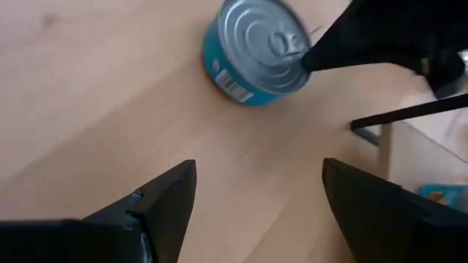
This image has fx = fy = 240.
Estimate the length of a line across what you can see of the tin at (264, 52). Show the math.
Actual size ≈ 8.5 cm
Edges: (202, 52), (306, 52)
Size in the image = 306 - 202 = 104 px
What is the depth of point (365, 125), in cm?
24.3
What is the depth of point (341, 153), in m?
0.244
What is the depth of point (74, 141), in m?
0.141
